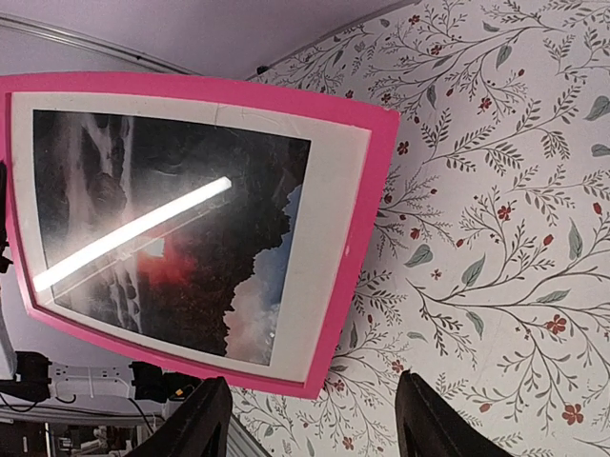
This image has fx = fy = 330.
the spot at x=50, y=395 camera range (mm): 459
nearer item, the spot at x=532, y=355 vs the spot at x=419, y=110: spot at x=532, y=355
the spot at x=532, y=275 camera depth (mm): 219
the spot at x=497, y=45 camera depth (mm): 266
depth at the spot at x=277, y=329 (mm): 302
